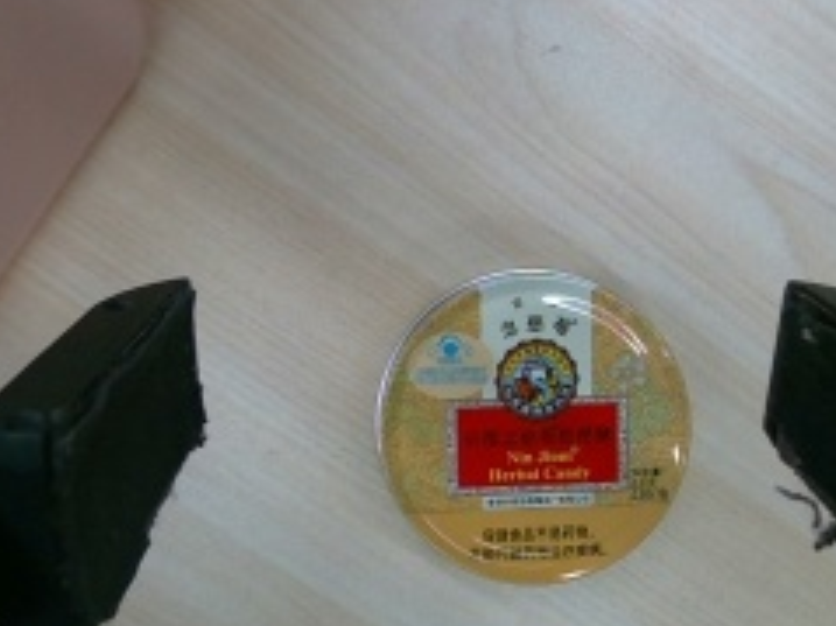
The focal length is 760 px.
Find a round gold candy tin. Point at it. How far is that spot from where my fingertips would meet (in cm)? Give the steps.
Where the fingertips would meet: at (474, 330), depth ≈ 11.2 cm
Round gold candy tin: at (533, 421), depth ≈ 16.7 cm
Forward = object depth − fingertip depth = 16.7 − 11.2 = 5.5 cm
Right of the fingertips ≈ 1.7 cm
Down from the fingertips ≈ 2.4 cm
Total distance = √(forward² + right² + down²) = √(5.5² + 1.7² + 2.4²) = 6.2 cm
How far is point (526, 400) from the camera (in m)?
0.17
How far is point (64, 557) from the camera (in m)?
0.06
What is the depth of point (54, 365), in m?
0.07
